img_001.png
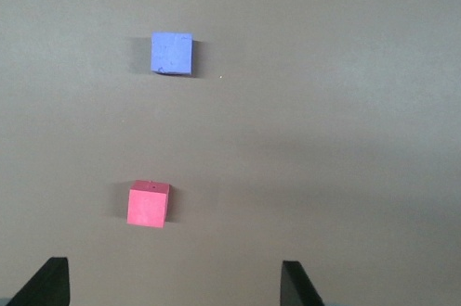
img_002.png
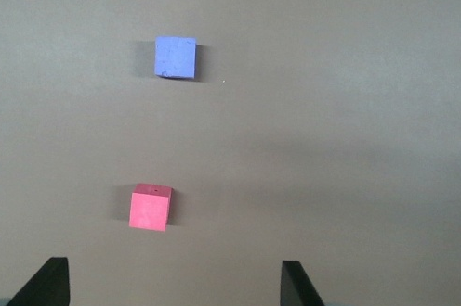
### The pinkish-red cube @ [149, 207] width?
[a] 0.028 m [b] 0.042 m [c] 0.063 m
c

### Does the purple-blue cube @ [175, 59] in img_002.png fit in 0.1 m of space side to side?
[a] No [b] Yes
b

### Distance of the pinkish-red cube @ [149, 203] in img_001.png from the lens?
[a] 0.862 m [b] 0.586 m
b

